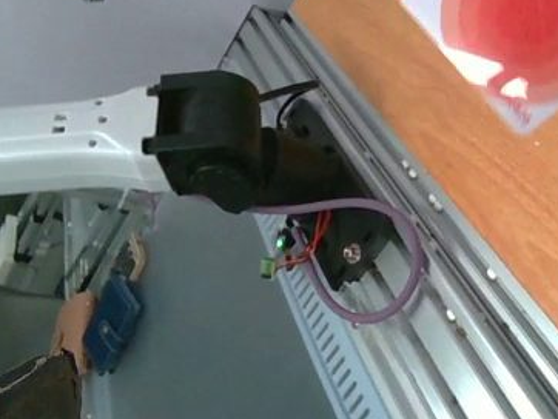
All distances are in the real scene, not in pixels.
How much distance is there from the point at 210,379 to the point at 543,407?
0.352 metres

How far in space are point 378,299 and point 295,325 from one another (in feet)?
0.319

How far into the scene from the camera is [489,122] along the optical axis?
0.382m

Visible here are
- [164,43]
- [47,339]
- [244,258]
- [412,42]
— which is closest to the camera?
[412,42]

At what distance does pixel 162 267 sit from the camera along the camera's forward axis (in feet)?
2.465

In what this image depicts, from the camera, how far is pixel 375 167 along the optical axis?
46.9 centimetres

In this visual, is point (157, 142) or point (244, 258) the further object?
point (244, 258)

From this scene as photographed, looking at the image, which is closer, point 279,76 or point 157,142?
point 157,142

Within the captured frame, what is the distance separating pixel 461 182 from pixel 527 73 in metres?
0.233

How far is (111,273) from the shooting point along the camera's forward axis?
2.746ft

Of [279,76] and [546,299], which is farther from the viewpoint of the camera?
[279,76]

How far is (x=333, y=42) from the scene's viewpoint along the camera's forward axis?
1.855 ft

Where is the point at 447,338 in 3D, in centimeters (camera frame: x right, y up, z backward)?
(10.4, -7.9, -37.0)

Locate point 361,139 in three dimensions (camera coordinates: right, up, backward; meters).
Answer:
(0.068, 0.058, -0.493)

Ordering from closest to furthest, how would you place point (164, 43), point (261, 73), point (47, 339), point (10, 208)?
point (261, 73) < point (164, 43) < point (47, 339) < point (10, 208)

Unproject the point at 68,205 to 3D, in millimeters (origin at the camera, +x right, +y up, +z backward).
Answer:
(-391, 9, -1191)

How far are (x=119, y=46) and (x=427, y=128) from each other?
17.09 inches

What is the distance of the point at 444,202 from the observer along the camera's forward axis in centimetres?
40.1

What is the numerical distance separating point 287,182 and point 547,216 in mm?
199

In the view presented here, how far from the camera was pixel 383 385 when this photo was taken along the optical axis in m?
0.403

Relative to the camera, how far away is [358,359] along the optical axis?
0.429 meters

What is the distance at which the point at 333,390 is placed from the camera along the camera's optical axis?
1.450 feet

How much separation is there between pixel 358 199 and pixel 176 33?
38.8 centimetres
